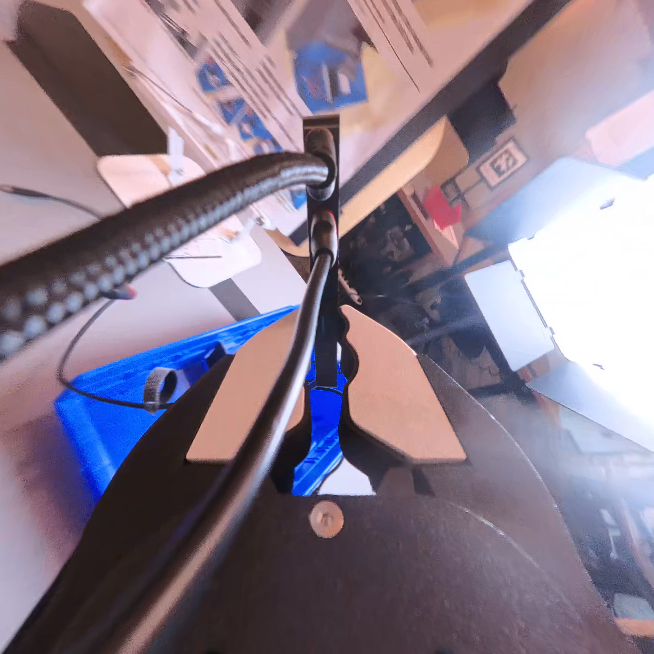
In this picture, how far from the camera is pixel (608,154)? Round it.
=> 169 cm
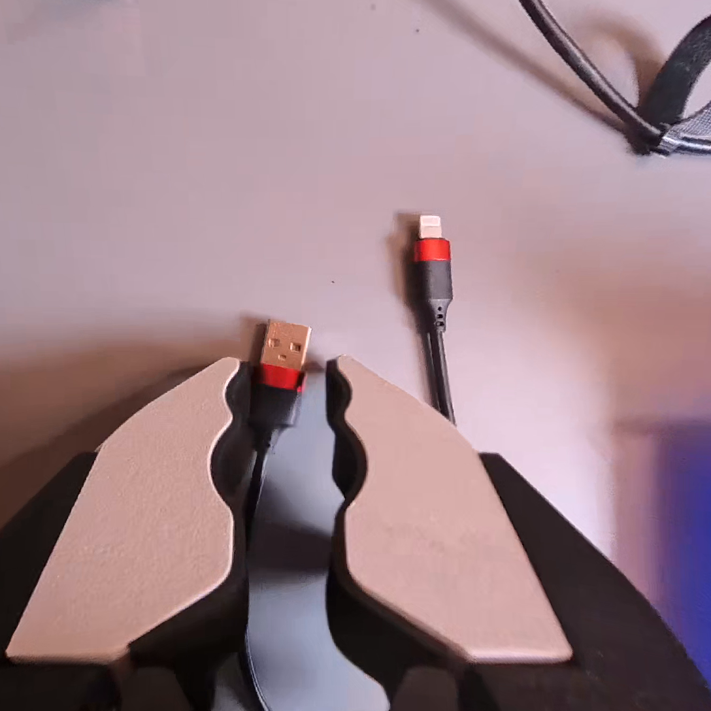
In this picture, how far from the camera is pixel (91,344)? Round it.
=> 14 cm
